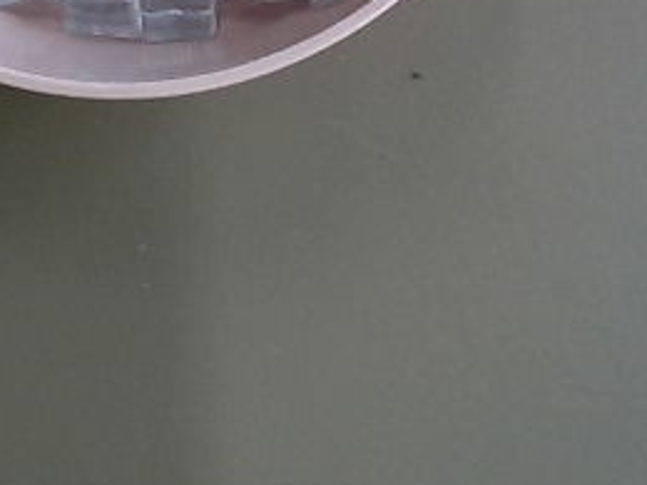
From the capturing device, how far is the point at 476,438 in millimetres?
357

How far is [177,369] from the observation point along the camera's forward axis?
355 mm

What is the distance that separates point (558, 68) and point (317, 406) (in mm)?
125

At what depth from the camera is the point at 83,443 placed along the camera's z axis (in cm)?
35.8

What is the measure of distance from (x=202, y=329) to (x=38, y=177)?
0.069 metres

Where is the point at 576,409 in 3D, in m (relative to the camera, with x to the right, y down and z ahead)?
(0.076, 0.050, 0.356)

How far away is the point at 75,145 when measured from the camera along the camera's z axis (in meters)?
0.347

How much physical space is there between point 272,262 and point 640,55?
125 millimetres

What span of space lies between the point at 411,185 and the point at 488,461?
0.286 ft

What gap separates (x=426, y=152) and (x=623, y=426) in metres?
0.101

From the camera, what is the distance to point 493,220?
0.349m

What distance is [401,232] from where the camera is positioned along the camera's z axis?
35.0 cm

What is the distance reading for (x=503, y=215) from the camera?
349mm

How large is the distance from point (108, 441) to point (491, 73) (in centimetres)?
16.2

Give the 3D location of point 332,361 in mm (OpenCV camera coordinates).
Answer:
(2, 36, 355)

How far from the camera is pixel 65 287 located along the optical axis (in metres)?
0.352

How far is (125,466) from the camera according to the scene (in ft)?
1.178

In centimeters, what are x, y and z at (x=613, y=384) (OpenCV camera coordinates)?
(8.7, 4.2, 35.5)
